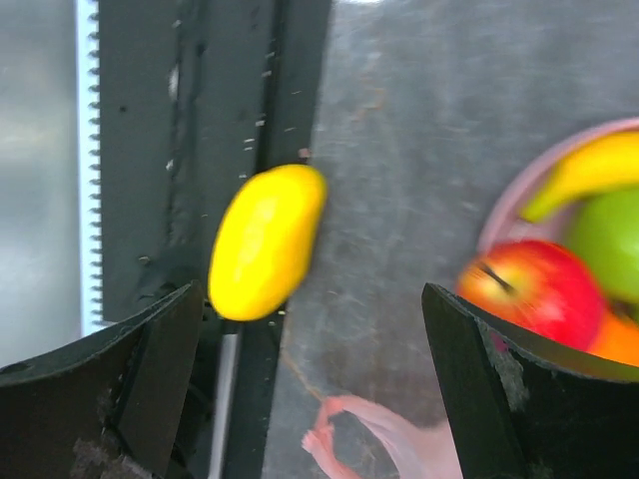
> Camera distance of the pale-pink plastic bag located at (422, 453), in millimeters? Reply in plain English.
The z-distance from the camera to the pale-pink plastic bag located at (422, 453) is 233 mm.
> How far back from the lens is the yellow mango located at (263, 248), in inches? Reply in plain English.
Seen from the camera, the yellow mango located at (263, 248) lies at a depth of 9.7 in.
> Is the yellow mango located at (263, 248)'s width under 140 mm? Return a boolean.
True
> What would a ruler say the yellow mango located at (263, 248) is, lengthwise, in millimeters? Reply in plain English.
The longest visible dimension of the yellow mango located at (263, 248) is 109 mm.
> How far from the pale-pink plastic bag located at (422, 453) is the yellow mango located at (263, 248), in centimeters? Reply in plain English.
The vector from the yellow mango located at (263, 248) to the pale-pink plastic bag located at (422, 453) has a length of 15.8 cm.
